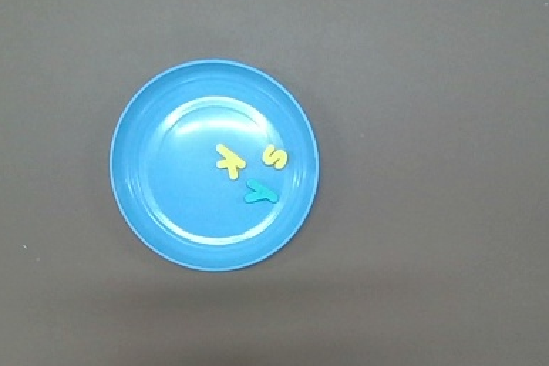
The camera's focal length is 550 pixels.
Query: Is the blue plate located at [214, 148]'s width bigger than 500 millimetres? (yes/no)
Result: No.
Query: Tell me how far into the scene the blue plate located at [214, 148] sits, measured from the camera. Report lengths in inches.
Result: 21.0 inches, roughly.
